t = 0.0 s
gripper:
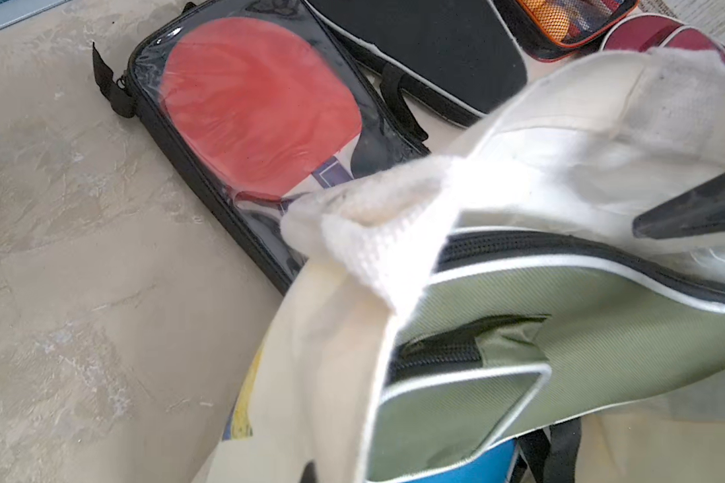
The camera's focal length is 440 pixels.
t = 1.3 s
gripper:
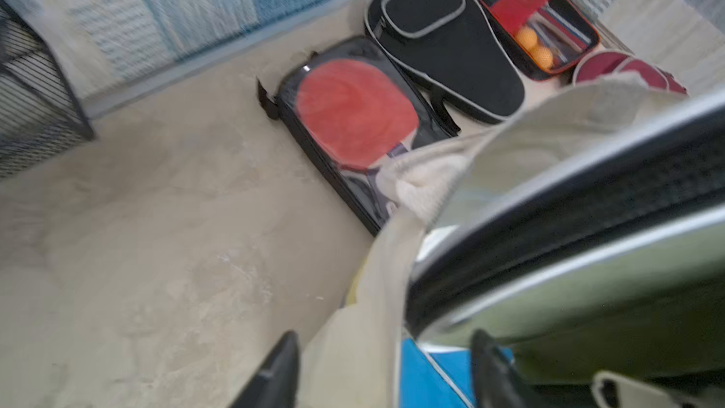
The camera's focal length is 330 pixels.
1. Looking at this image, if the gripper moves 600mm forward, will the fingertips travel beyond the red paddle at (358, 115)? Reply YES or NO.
YES.
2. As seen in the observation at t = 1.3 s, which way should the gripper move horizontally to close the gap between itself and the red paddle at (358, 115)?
Left.
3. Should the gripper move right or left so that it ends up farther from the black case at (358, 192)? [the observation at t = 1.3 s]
Right.
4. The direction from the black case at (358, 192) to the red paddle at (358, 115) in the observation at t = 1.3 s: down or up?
Up.
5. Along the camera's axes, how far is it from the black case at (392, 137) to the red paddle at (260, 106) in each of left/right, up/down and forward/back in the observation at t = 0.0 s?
Left 111mm, up 18mm and back 26mm.
